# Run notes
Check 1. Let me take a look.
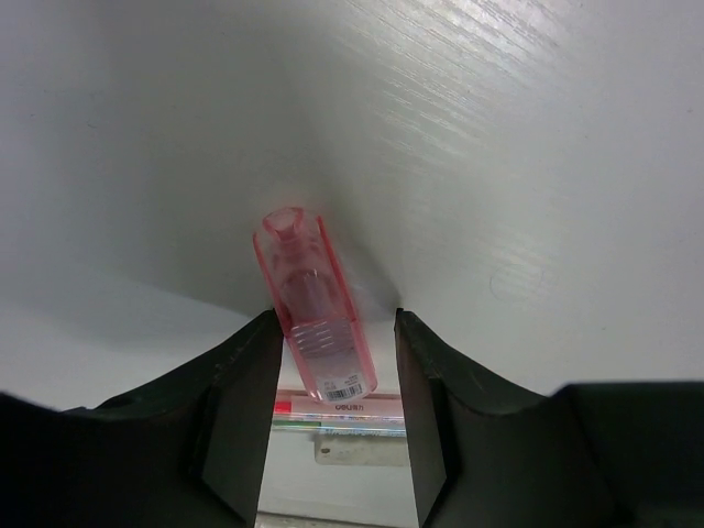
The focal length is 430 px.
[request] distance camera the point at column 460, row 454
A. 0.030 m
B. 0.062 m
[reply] B
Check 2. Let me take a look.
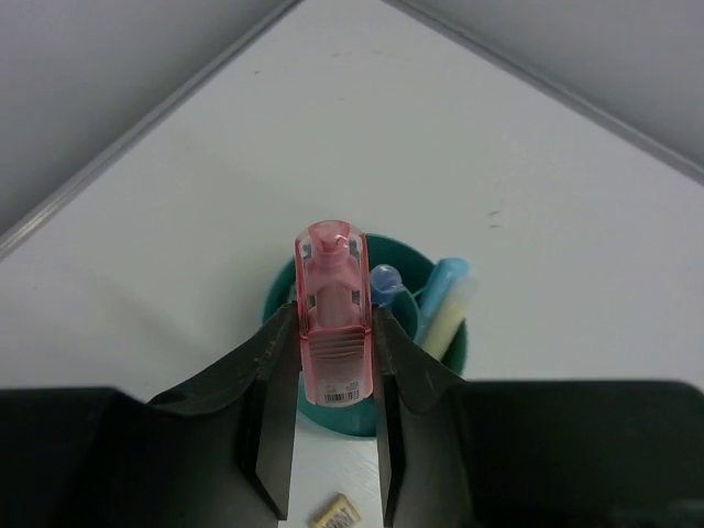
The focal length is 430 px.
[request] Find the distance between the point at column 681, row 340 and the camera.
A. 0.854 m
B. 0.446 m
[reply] B
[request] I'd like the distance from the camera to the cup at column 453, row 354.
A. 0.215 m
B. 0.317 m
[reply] B
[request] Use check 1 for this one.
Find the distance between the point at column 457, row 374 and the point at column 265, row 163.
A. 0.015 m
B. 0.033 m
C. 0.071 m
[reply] C
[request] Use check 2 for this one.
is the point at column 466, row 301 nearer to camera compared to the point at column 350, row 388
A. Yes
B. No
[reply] B
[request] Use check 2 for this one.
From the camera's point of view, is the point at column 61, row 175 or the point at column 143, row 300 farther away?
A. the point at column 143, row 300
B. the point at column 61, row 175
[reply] B
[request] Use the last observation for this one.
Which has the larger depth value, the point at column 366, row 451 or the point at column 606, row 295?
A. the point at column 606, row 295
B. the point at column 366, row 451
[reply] A
